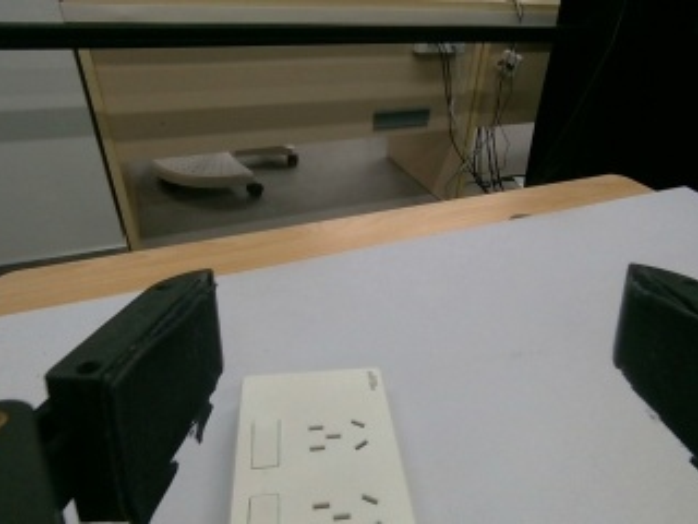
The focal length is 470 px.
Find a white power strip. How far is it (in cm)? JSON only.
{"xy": [319, 472], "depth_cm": 23.5}
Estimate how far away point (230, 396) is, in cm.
30.0
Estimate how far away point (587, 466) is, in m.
0.28
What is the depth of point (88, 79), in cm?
114.0
